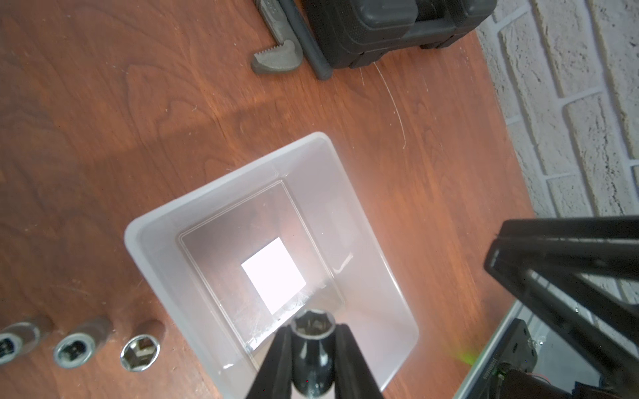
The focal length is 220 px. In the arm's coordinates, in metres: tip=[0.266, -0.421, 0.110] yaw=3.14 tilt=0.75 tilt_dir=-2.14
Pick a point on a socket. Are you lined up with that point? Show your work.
Socket: at (312, 348)
Where the gripper would land, going straight down: (315, 331)
Offset right in the image ≈ -0.008 m
Offset up in the image ≈ 0.000 m
Image right, in the arm's axes = (cos(yaw), sin(yaw)) = (cos(3.14), sin(3.14)) = (-1.000, 0.002)
Image up, in the arm's axes = (-sin(yaw), cos(yaw)) = (-0.002, -1.000)
Move = offset right × image right + offset up × image up = -0.008 × (-1.000, 0.002) + 0.000 × (-0.002, -1.000) = (0.008, 0.000) m
New position = tip + move = (0.266, -0.421) + (0.008, 0.000) = (0.274, -0.421) m
Distance to move = √(0.008² + 0.000²) = 0.008 m
Lined up (within 0.02 m)? 0.008 < 0.02, so yes
